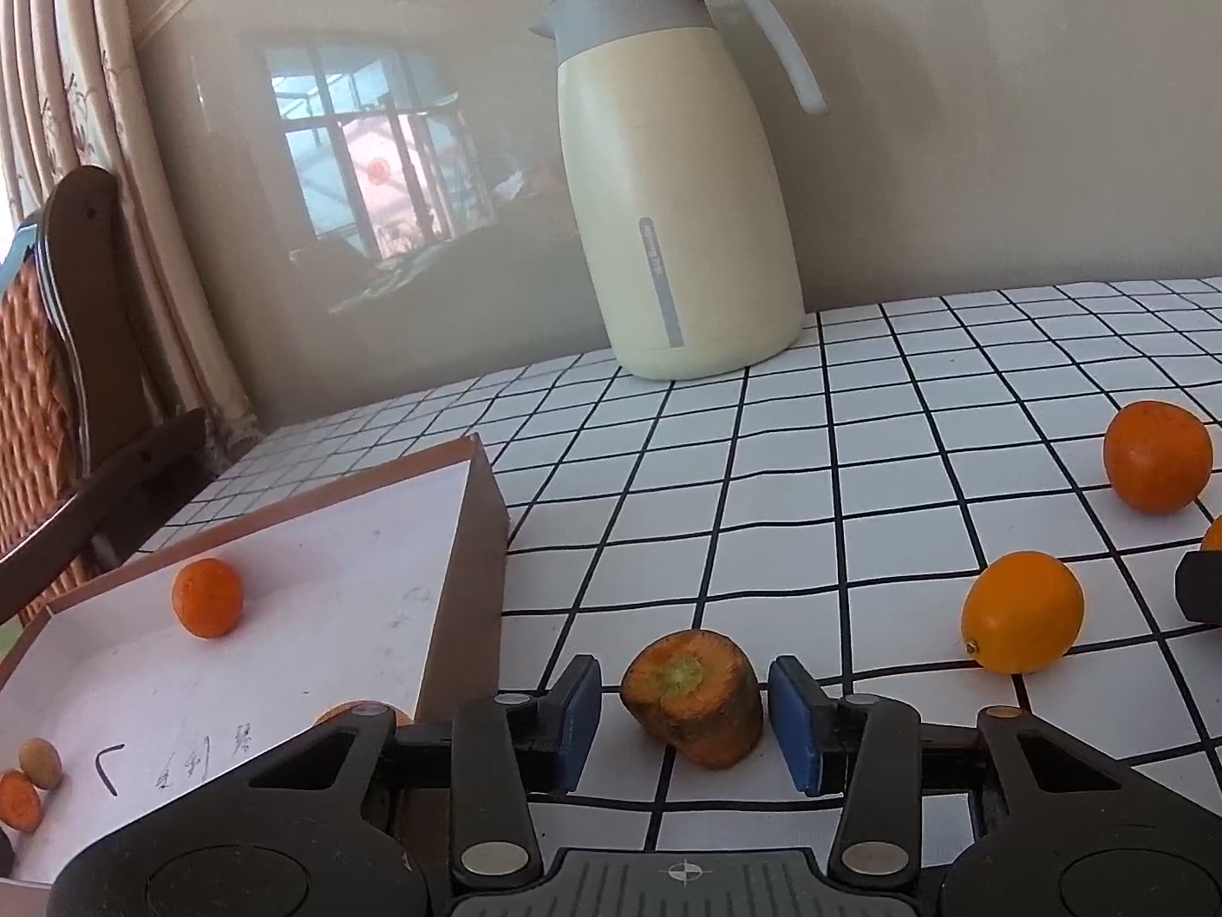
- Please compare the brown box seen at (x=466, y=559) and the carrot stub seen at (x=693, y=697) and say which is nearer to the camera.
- The carrot stub.
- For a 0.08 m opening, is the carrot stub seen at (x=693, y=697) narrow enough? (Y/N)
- Y.
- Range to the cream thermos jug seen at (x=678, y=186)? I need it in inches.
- Approximately 13.1 in.
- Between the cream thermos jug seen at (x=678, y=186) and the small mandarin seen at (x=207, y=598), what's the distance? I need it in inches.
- Approximately 13.0 in.
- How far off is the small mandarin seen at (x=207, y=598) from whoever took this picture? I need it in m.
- Approximately 0.247 m.
